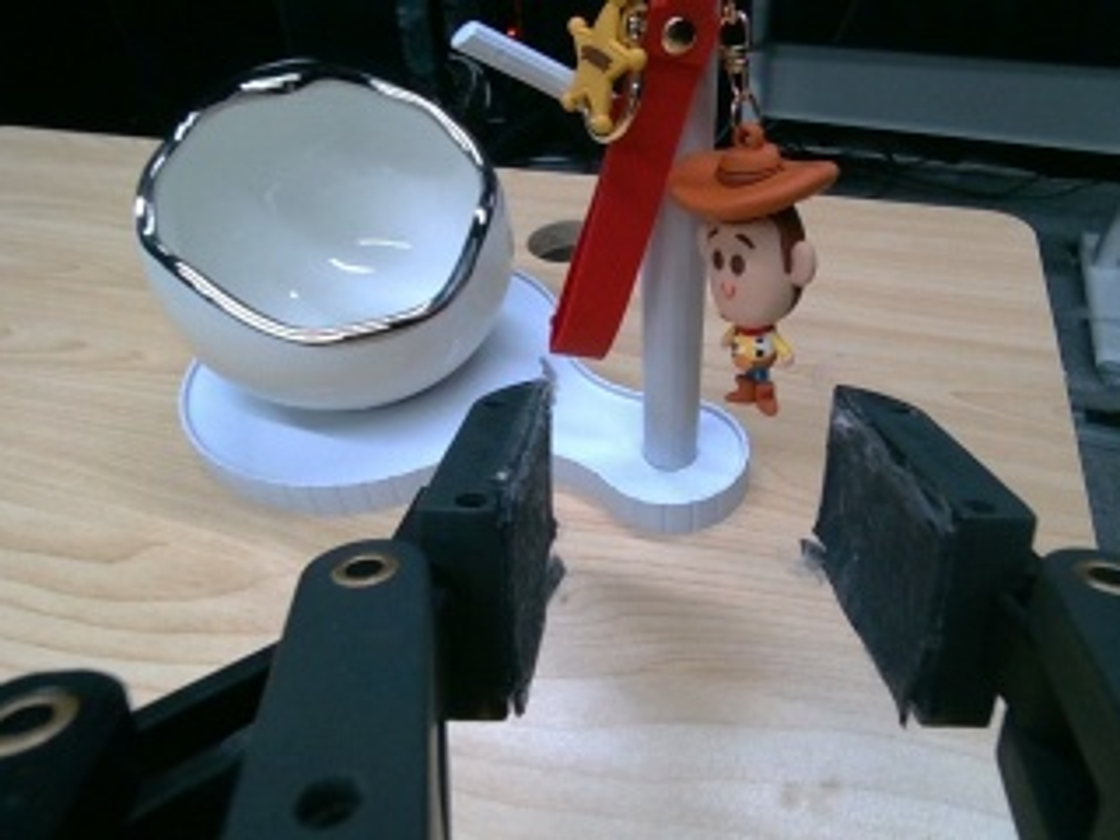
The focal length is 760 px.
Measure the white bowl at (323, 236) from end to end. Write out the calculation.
Actual size ≈ 12.6 cm
Edges: (228, 94), (429, 385)
Size in the image = √((429 - 228)² + (385 - 94)²) = 354 px
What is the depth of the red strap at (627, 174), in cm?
18.1
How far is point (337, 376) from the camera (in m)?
0.26
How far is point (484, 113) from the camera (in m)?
1.84
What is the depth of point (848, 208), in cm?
44.7
